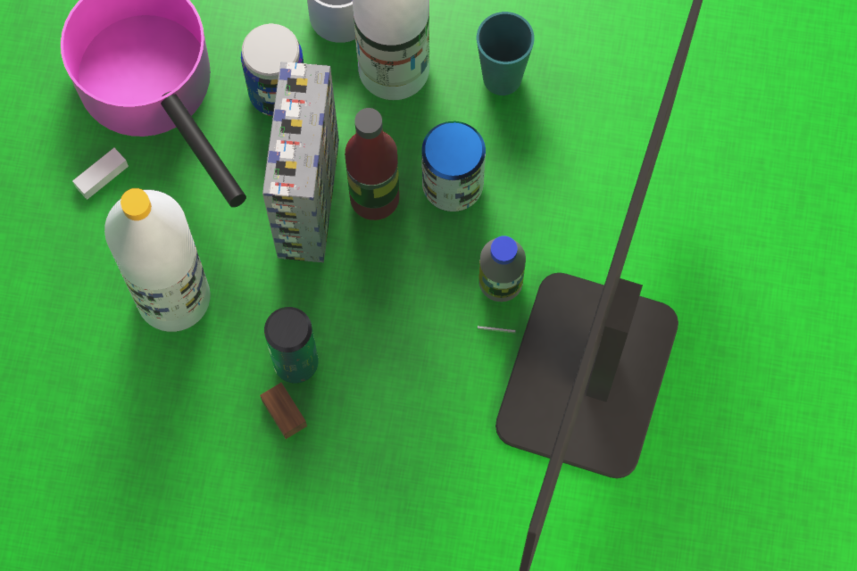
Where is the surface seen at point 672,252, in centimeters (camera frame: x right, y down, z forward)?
(29.1, -3.9, 233.5)

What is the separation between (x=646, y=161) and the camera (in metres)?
1.858

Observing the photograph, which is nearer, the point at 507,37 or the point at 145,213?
the point at 145,213

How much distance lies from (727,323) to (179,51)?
0.747m

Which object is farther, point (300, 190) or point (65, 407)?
point (65, 407)

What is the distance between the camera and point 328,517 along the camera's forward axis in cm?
223.4

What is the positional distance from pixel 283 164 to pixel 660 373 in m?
0.507

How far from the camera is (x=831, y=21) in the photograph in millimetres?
2431

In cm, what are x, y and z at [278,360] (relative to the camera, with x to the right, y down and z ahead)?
(-17.0, 8.5, 220.7)

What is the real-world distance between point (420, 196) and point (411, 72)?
149 millimetres

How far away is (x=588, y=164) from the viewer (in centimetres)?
237.1

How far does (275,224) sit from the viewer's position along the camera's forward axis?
2.221 meters

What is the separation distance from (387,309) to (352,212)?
130 mm

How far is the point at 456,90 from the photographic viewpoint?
240.3cm

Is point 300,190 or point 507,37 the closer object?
point 300,190

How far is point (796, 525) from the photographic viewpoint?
7.312 feet

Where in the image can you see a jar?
(267,62)

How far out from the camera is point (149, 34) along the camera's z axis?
2.425 m
